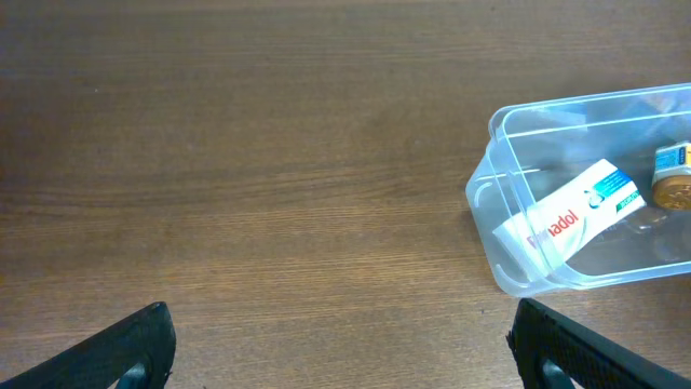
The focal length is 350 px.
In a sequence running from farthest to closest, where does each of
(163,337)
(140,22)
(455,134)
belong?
(140,22) → (455,134) → (163,337)

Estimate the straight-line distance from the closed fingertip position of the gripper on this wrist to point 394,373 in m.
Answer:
0.20

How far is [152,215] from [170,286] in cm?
7.0

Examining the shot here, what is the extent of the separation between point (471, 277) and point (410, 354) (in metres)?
0.08

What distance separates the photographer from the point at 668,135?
32.4cm

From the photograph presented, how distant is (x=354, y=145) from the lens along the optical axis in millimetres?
355

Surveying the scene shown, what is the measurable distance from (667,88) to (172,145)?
1.408 feet

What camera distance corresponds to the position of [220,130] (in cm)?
35.8

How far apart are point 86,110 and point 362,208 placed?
30.7 cm

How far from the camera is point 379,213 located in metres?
0.32

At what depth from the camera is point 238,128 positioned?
360mm

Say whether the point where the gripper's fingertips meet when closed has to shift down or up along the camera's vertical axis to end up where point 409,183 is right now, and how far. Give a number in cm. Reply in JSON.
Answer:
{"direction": "up", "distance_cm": 4.6}

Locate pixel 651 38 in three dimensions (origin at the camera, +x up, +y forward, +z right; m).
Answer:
(0.198, 0.438, 0.385)

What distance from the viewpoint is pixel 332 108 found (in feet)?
1.23

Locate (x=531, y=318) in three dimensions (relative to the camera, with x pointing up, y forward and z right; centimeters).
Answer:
(-3.0, 8.6, 4.6)

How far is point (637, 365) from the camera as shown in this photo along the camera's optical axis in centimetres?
6.0

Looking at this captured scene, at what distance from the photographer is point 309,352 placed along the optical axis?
27.2cm

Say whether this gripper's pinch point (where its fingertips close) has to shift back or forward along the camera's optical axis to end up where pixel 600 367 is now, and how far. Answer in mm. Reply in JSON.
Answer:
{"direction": "back", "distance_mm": 31}

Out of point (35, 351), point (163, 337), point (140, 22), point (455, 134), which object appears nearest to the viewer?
point (163, 337)

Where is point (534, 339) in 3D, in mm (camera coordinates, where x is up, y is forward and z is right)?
(-35, 85, 46)

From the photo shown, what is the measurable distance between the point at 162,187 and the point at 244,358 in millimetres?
173

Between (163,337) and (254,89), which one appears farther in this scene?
(254,89)

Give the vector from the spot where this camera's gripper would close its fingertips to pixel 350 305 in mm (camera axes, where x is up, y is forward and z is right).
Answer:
(-56, 192, 4)

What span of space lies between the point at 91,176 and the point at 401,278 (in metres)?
0.30

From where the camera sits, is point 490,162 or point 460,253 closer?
point 490,162

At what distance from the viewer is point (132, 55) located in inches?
15.75

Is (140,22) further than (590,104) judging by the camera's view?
Yes
